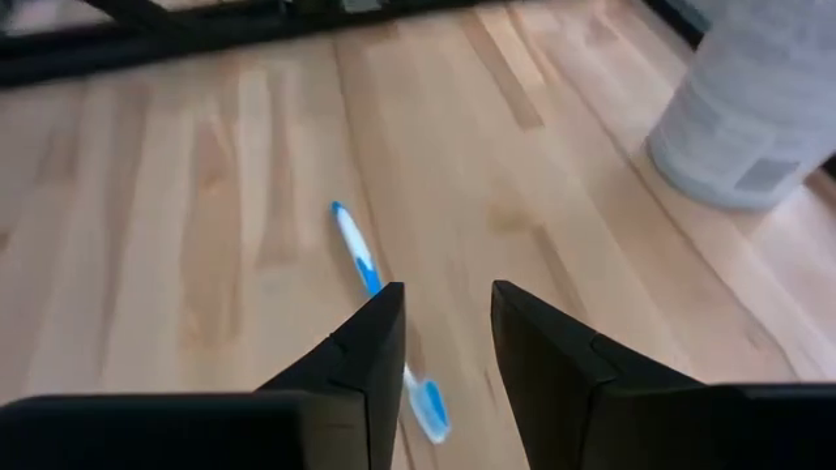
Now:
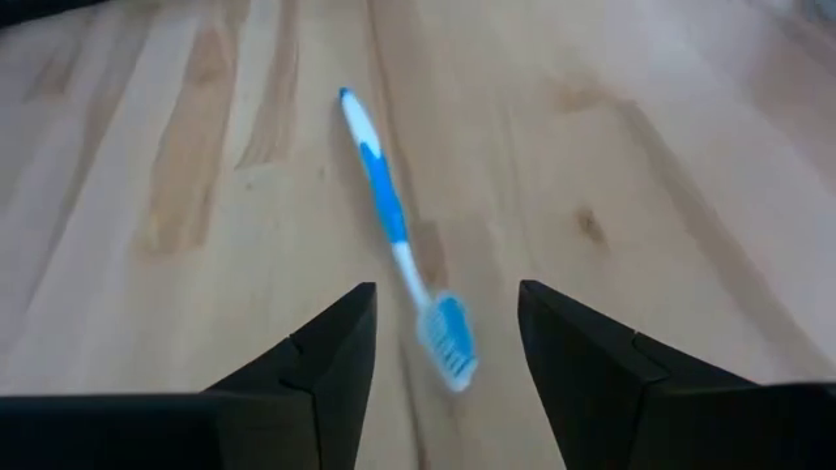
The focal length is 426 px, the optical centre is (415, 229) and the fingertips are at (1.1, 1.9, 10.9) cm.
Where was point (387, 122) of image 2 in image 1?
[372, 235]
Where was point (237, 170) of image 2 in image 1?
[256, 269]
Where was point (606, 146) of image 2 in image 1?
[525, 263]
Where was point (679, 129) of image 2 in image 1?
[571, 252]
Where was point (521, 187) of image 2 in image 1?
[470, 293]
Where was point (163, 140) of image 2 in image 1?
[185, 240]
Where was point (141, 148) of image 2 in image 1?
[165, 246]
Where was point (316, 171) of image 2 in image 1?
[322, 276]
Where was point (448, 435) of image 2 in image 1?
out of view
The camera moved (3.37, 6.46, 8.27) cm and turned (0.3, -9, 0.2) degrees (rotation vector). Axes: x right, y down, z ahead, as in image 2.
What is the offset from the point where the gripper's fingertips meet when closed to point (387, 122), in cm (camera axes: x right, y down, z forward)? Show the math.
Same point in image 1: (372, 235)
Lens distortion: small
With the camera's turn undone = (372, 235) rotated by (-0.3, 9, -0.2) degrees = (439, 237)
Shift in y = 237 − 122 = 115 px
Pixels from centre = 237 − 229 = 8 px
Depth = (focal length × move down − pixels from centre × move ahead) ÷ shift = (426 × 6.46 − 8 × 8.27) ÷ 115 = (2751.96 − 66.16) ÷ 115 = 2685.8 ÷ 115 = 23.4 cm
Right of the camera = (x − centre x) × depth ÷ focal length = (387 − 415) × 23.4 ÷ 426 = -1.5 cm
Down from the camera = (y − centre y) × depth ÷ focal length = (122 − 229) × 23.4 ÷ 426 = -5.9 cm
Offset = (right, down, depth) − fingertips = (-1.5, -5.9, 23.4) − (1.1, 1.9, 10.9) = (-2.6, -7.8, 12.5) cm
Between the fingers? no
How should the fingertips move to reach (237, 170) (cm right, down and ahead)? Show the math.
Same point in image 1: (256, 269)
Lens distortion: small
With the camera's turn undone = (256, 269) rotated by (-0.3, 9, -0.2) degrees = (329, 270)
Shift in y = 270 − 170 = 100 px
Pixels from centre = 270 − 229 = 41 px
Depth = (focal length × move down − pixels from centre × move ahead) ÷ shift = (426 × 6.46 − 41 × 8.27) ÷ 100 = (2751.96 − 339.07) ÷ 100 = 2412.89 ÷ 100 = 24.1 cm
Right of the camera = (x − centre x) × depth ÷ focal length = (237 − 415) × 24.1 ÷ 426 = -10.1 cm
Down from the camera = (y − centre y) × depth ÷ focal length = (170 − 229) × 24.1 ÷ 426 = -3.3 cm
Offset = (right, down, depth) − fingertips = (-10.1, -3.3, 24.1) − (1.1, 1.9, 10.9) = (-11.2, -5.2, 13.2) cm
Between the fingers? no
